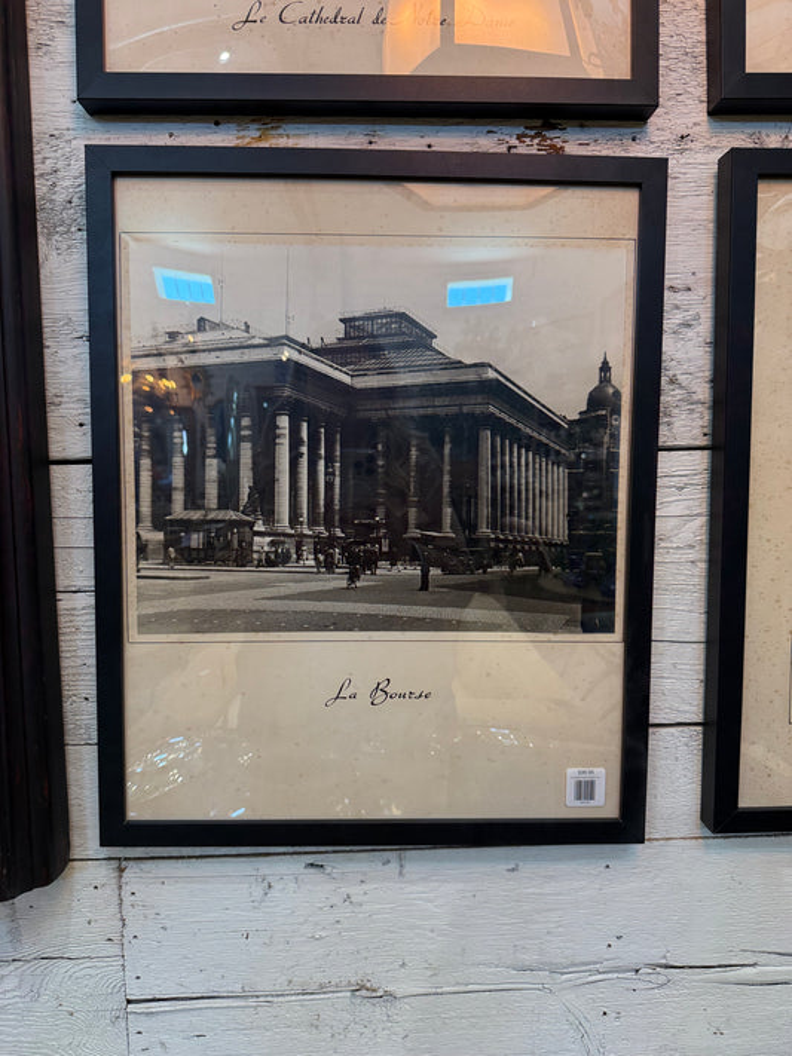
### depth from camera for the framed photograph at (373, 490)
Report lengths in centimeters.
Approx. 51.3 centimeters.

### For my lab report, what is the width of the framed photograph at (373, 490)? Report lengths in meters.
Approx. 0.417 meters.

